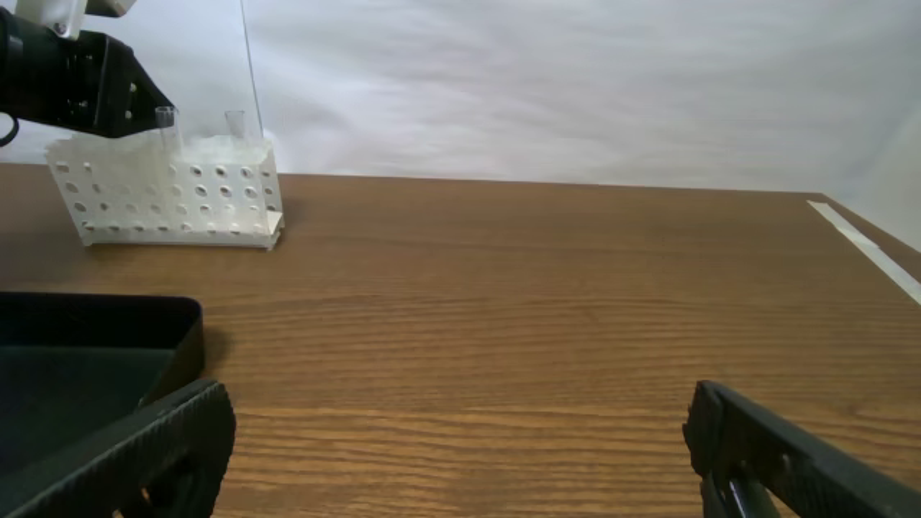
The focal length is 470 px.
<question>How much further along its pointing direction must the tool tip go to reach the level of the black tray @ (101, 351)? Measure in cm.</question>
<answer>18.4 cm</answer>
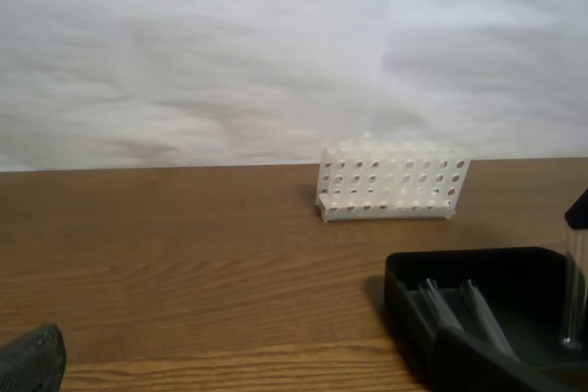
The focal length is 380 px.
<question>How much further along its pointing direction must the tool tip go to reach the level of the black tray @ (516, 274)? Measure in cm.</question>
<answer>25.3 cm</answer>
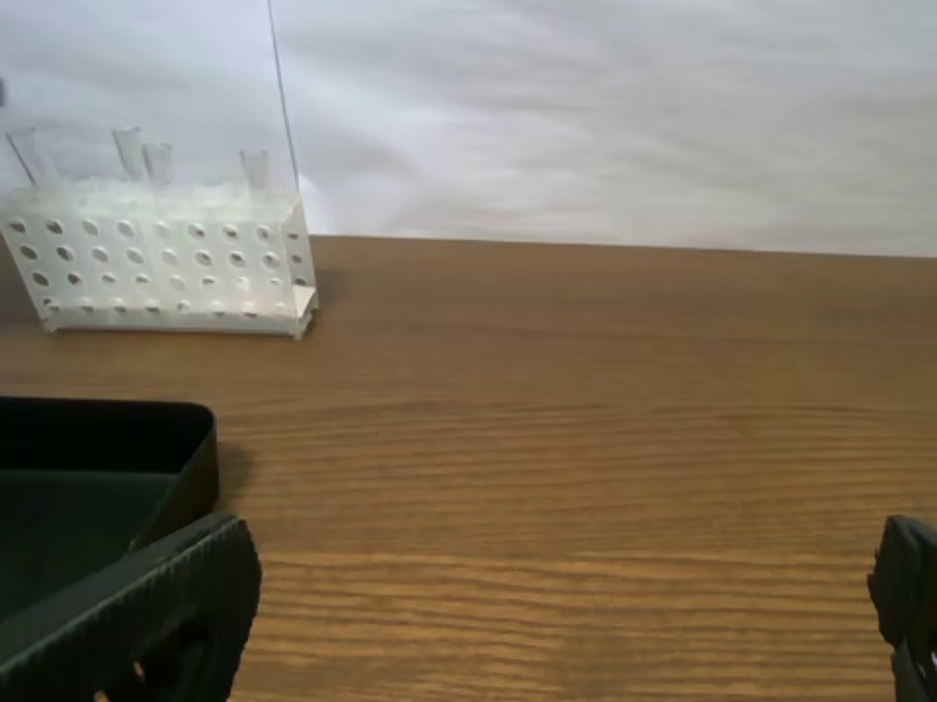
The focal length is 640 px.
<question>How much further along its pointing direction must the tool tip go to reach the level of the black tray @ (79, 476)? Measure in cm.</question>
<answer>18.3 cm</answer>
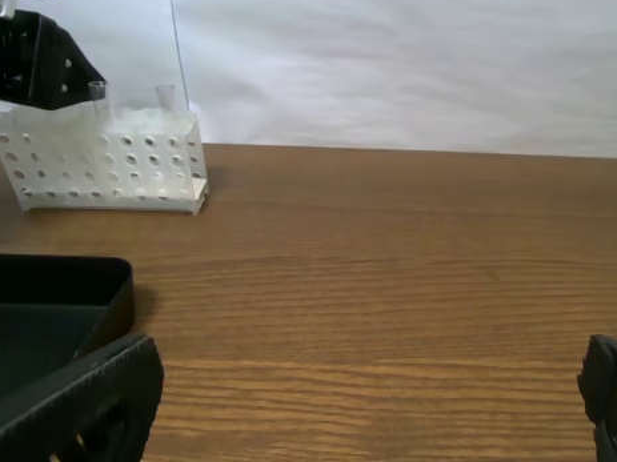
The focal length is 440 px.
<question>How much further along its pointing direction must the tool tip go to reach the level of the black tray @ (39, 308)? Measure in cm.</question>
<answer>18.4 cm</answer>
